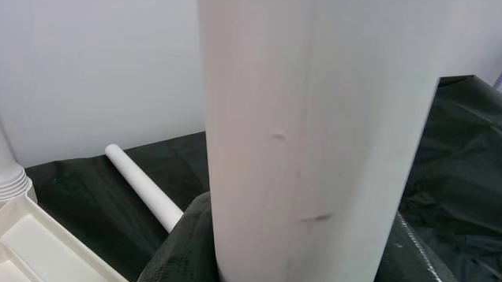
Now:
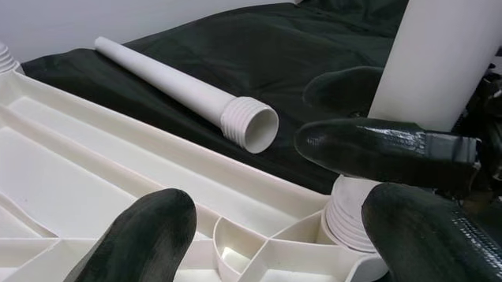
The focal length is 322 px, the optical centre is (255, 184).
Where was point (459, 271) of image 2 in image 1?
on the gripper
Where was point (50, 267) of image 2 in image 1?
out of view
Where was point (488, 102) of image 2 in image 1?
out of view
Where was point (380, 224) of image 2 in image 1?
on the gripper
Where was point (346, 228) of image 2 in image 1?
out of view
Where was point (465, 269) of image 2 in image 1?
on the gripper
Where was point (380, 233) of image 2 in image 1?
on the gripper
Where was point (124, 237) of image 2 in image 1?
on the gripper
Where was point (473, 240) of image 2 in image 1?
on the gripper
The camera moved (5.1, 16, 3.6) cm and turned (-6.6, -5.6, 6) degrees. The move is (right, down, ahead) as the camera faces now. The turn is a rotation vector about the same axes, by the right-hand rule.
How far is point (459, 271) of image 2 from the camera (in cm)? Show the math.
Match in image 1: it moves with the camera, so can't triangulate
Estimated depth ≈ 6.1 cm
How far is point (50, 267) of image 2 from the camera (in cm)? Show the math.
Match in image 1: out of view, so can't triangulate
Estimated depth ≈ 18.7 cm
